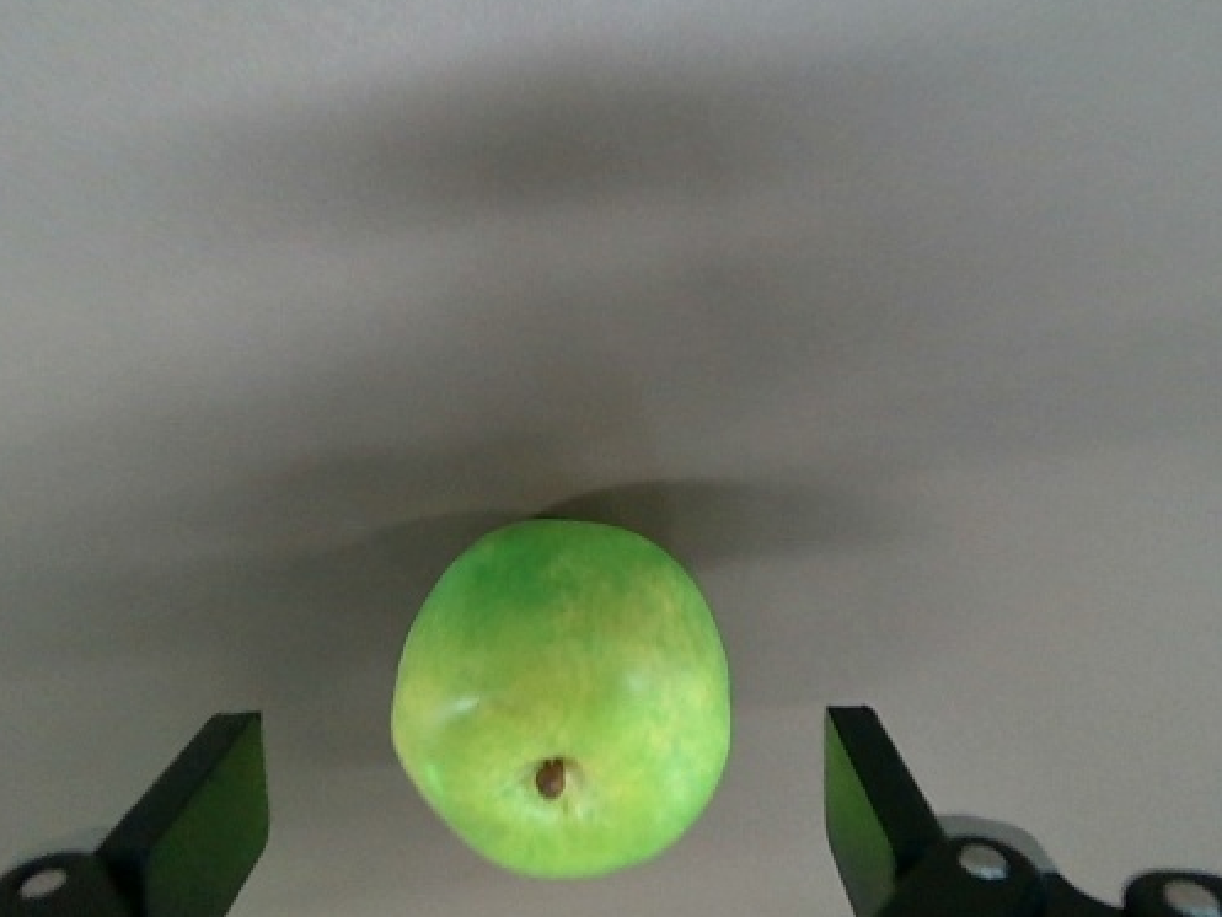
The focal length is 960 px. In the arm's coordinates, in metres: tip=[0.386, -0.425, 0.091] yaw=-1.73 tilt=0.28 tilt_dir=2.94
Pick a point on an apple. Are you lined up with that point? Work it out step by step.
Apple: at (561, 694)
Spot straight below the gripper: (567, 463)
Error right in the image: about 0.000 m
Error up in the image: about -0.025 m
Image right, in the arm's axes = (cos(yaw), sin(yaw)) = (cos(-1.73), sin(-1.73)) = (-0.159, -0.987)
Image up, in the arm's axes = (-sin(yaw), cos(yaw)) = (0.987, -0.159)
Move = error right * image right + error up * image up = 0.000 * (-0.159, -0.987) + (-0.025) * (0.987, -0.159) = (-0.025, 0.004) m
Target = tip + move = (0.386, -0.425) + (-0.025, 0.004) = (0.361, -0.421) m
Distance to move = sqrt((-0.025)^2 + 0.004^2) = 0.025 m
Lined up (within 0.02 m)? 0.025 >= 0.02, so no
